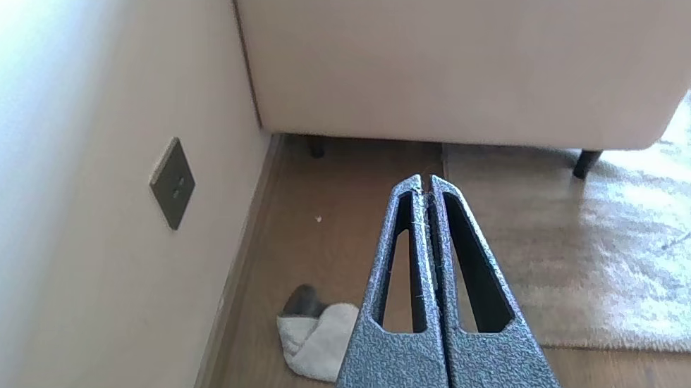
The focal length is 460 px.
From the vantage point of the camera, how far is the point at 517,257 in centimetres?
91.4

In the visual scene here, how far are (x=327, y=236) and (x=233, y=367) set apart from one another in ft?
1.03

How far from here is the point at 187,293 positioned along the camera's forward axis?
641mm

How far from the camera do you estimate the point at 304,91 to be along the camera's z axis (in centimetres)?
89.5

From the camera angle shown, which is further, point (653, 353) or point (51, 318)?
point (653, 353)

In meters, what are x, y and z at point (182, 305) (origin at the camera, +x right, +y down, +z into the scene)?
(-0.216, 0.150, 0.627)

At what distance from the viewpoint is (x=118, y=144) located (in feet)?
1.52

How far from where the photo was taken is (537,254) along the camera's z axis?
0.92 meters

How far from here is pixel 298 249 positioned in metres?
0.94

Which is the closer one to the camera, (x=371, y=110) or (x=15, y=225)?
(x=15, y=225)

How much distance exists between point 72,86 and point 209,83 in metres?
0.31

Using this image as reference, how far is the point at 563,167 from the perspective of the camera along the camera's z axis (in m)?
1.09

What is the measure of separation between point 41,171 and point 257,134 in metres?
0.61

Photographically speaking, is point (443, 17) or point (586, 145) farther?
point (586, 145)

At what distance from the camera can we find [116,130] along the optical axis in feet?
1.51

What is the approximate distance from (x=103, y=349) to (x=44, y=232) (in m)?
0.14

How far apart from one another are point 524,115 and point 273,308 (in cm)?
60.7

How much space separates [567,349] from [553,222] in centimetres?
29.6

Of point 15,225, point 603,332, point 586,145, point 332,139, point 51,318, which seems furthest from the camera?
point 332,139

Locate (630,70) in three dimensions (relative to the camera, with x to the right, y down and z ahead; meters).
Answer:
(0.512, -0.222, 0.795)

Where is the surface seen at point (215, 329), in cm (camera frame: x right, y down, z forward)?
(-20.8, 21.9, 74.9)

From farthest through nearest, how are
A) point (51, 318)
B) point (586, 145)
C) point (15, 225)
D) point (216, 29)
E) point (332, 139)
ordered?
1. point (332, 139)
2. point (586, 145)
3. point (216, 29)
4. point (51, 318)
5. point (15, 225)

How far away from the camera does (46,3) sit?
366mm
